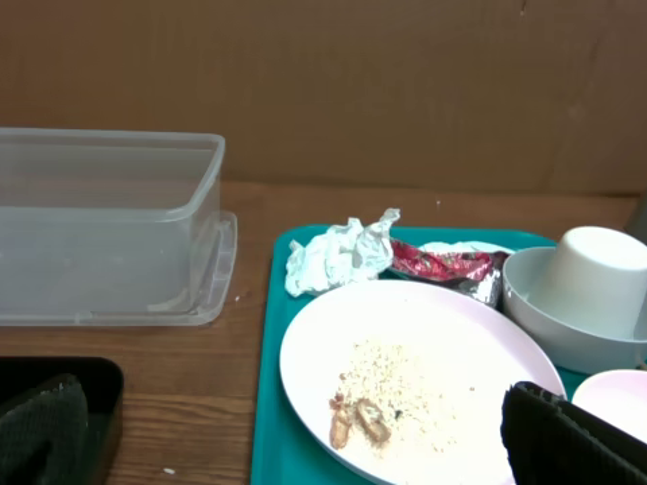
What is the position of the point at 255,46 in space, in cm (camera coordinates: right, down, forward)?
(-8.2, -23.5, 51.9)

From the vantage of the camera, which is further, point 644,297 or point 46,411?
point 644,297

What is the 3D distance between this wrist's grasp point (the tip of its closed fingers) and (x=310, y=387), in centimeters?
20.5

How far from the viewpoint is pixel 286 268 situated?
0.419m

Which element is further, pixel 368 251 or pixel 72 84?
pixel 72 84

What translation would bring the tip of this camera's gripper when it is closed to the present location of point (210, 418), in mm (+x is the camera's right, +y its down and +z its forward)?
(-66, 79, 183)

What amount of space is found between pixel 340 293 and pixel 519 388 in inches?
10.41

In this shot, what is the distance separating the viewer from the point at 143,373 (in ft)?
0.996

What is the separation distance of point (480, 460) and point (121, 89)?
21.85 inches

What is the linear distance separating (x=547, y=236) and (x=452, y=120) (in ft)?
0.607

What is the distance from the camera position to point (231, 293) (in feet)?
1.281

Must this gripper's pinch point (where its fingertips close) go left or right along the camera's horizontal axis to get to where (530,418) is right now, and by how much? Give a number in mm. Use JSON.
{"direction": "right", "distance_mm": 47}

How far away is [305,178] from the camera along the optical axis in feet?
1.996

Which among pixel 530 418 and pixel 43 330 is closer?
pixel 530 418

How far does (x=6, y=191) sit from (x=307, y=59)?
37.6cm

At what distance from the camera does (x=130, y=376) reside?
0.302m

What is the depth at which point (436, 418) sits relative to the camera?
0.909 ft

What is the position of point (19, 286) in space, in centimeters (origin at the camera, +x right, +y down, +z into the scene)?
(-24.2, 3.5, 33.2)

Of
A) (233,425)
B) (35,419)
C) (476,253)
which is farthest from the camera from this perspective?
(476,253)

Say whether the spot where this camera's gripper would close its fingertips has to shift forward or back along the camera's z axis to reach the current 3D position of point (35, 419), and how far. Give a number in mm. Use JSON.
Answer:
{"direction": "back", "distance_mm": 21}

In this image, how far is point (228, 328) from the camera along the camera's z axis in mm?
351

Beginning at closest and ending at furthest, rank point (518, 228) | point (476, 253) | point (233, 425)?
point (233, 425)
point (476, 253)
point (518, 228)

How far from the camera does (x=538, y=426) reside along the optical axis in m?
0.085

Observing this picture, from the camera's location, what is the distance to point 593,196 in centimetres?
62.9

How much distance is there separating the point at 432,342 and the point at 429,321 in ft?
0.079

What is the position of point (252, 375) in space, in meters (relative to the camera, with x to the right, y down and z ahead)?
(-0.051, 0.095, 0.311)

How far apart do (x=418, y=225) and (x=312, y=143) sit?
0.179m
